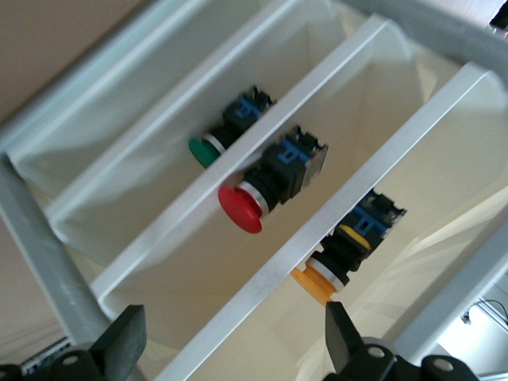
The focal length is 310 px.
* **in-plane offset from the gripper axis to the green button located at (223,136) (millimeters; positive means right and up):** -17, 101
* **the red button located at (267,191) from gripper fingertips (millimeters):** 76
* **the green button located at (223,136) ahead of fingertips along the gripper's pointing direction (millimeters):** 96
